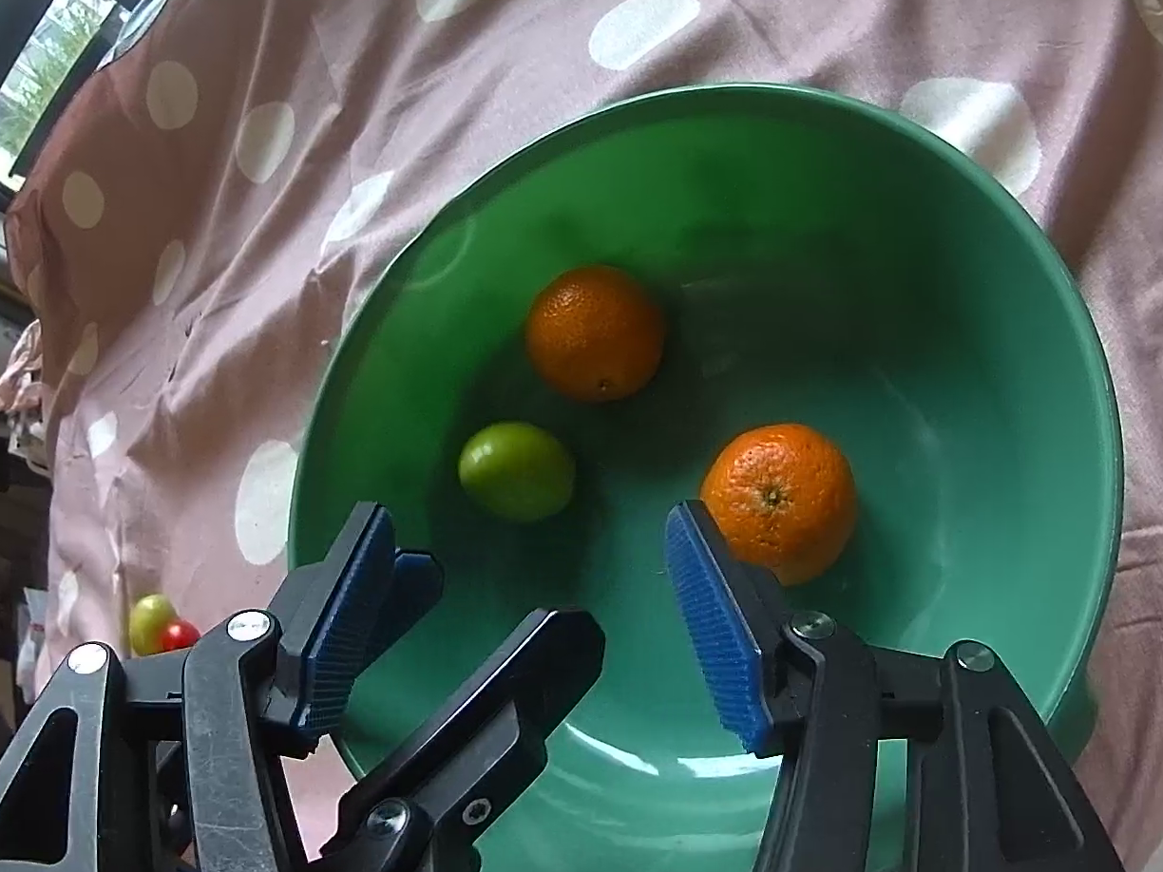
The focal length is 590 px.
Prompt: If I'm looking into the lens and want the green fruit at (513, 466) moved next to the orange at (776, 492), do I move it to my right or left?
A. left
B. right
Response: A. left

Prompt: As the camera sees it, on which side, left or right, is the green fruit at (513, 466) free to be touched without a sideways swipe also catching the orange at (776, 492)?
A. left
B. right
Response: A. left

